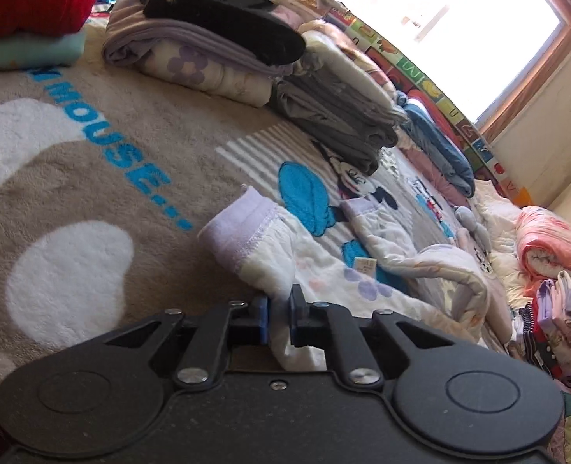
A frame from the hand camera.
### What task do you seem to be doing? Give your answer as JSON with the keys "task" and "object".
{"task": "handling or folding laundry", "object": "white garment with lilac trim"}

### What's nearer the camera in this picture, the spot at (144, 37) or the spot at (366, 49)?
The spot at (144, 37).

### How far off is the spot at (144, 175) from whoever took this picture? Measure in millimeters. Roughly is fine. Say it as you would aloud.
One hundred eighty-one millimetres.

### Could you estimate how far the blanket located at (82, 175) is from the camera? Measure in millimeters. Roughly is fine. Say it as you would aloud.
One hundred forty-six millimetres.

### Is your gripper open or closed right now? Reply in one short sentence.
My gripper looks mostly closed, with white fabric bunched at its fingers.

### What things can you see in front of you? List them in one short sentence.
I can see a white and lilac garment, several piles of folded clothes, a grey-brown cover with a cartoon print and blue lettering, and my black gripper.

